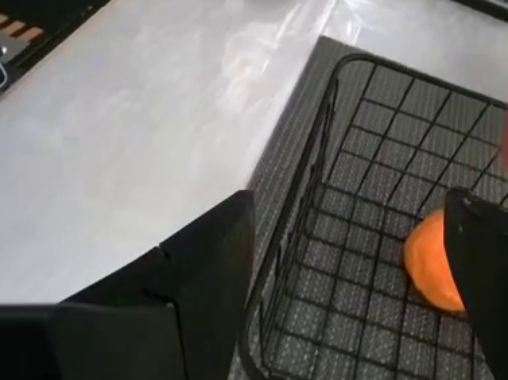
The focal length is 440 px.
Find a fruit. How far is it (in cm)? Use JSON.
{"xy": [426, 264], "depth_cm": 31.1}
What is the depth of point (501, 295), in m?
0.079
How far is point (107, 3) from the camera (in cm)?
46.5
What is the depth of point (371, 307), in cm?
32.7
